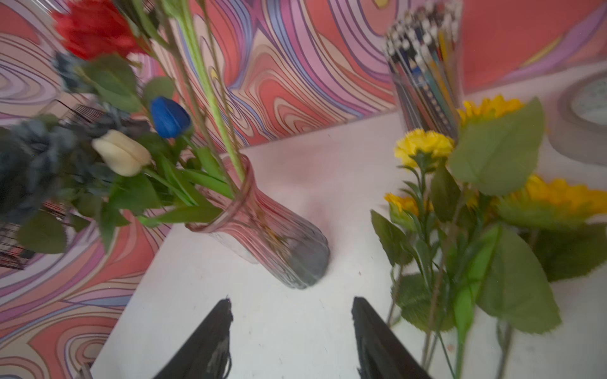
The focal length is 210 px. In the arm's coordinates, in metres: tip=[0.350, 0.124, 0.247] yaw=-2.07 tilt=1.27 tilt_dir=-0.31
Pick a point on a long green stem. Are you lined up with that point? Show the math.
Long green stem: at (186, 24)
Spot straight below the gripper: (397, 367)
Error right in the picture ≈ -0.035 m
Error up in the picture ≈ 0.155 m
Picture right, in the arm's axes = (cos(yaw), sin(yaw)) = (cos(-2.07), sin(-2.07)) = (-0.479, -0.878)
Picture up, in the arm's axes = (-sin(yaw), cos(yaw)) = (0.878, -0.479)
Move = error right × picture right + error up × picture up = -0.035 × (-0.479, -0.878) + 0.155 × (0.878, -0.479) = (0.153, -0.044) m
New position = tip + move = (0.350, 0.124) + (0.153, -0.044) = (0.503, 0.080) m
Distance to move = √(0.153² + (-0.044)²) = 0.159 m
Lined up (within 0.02 m)? 0.159 ≥ 0.02, so no
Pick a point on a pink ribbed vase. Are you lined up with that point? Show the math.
Pink ribbed vase: at (285, 242)
Spot straight below the gripper: (397, 367)
Error right in the picture ≈ -0.094 m
Error up in the picture ≈ 0.125 m
Picture right, in the arm's axes = (cos(yaw), sin(yaw)) = (cos(-2.07), sin(-2.07)) = (-0.479, -0.878)
Picture up, in the arm's axes = (-sin(yaw), cos(yaw)) = (0.878, -0.479)
Move = error right × picture right + error up × picture up = -0.094 × (-0.479, -0.878) + 0.125 × (0.878, -0.479) = (0.155, 0.023) m
New position = tip + move = (0.350, 0.124) + (0.155, 0.023) = (0.505, 0.147) m
Distance to move = √(0.155² + 0.023²) = 0.157 m
Lined up (within 0.02 m)? 0.157 ≥ 0.02, so no
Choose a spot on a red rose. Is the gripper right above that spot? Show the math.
Red rose: at (93, 28)
Spot straight below the gripper: (397, 367)
Error right in the picture ≈ -0.152 m
Error up in the picture ≈ 0.226 m
Picture right, in the arm's axes = (cos(yaw), sin(yaw)) = (cos(-2.07), sin(-2.07)) = (-0.479, -0.878)
Picture up, in the arm's axes = (-sin(yaw), cos(yaw)) = (0.878, -0.479)
Move = error right × picture right + error up × picture up = -0.152 × (-0.479, -0.878) + 0.226 × (0.878, -0.479) = (0.271, 0.025) m
New position = tip + move = (0.350, 0.124) + (0.271, 0.025) = (0.621, 0.149) m
Distance to move = √(0.271² + 0.025²) = 0.272 m
Lined up (within 0.02 m)? 0.272 ≥ 0.02, so no
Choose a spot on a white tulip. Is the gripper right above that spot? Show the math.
White tulip: at (123, 153)
Spot straight below the gripper: (397, 367)
Error right in the picture ≈ -0.170 m
Error up in the picture ≈ 0.144 m
Picture right, in the arm's axes = (cos(yaw), sin(yaw)) = (cos(-2.07), sin(-2.07)) = (-0.479, -0.878)
Picture up, in the arm's axes = (-sin(yaw), cos(yaw)) = (0.878, -0.479)
Move = error right × picture right + error up × picture up = -0.170 × (-0.479, -0.878) + 0.144 × (0.878, -0.479) = (0.208, 0.080) m
New position = tip + move = (0.350, 0.124) + (0.208, 0.080) = (0.558, 0.204) m
Distance to move = √(0.208² + 0.080²) = 0.223 m
Lined up (within 0.02 m)? 0.223 ≥ 0.02, so no
